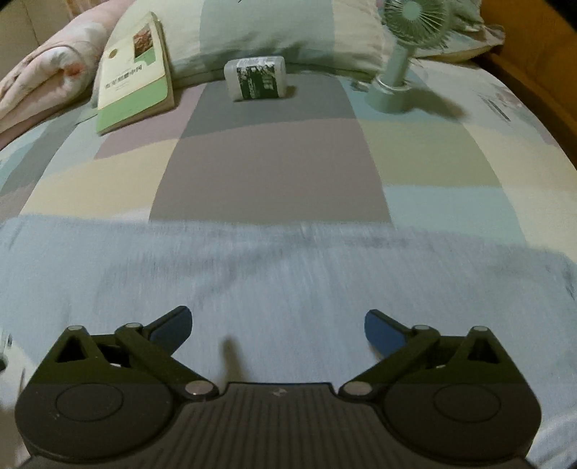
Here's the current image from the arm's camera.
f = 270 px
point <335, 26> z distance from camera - 32.5 centimetres
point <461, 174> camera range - 25.1 centimetres
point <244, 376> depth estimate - 17.2 centimetres
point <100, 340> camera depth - 7.5 centimetres
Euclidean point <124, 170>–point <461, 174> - 42.6 centimetres
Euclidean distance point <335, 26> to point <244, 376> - 49.5 centimetres
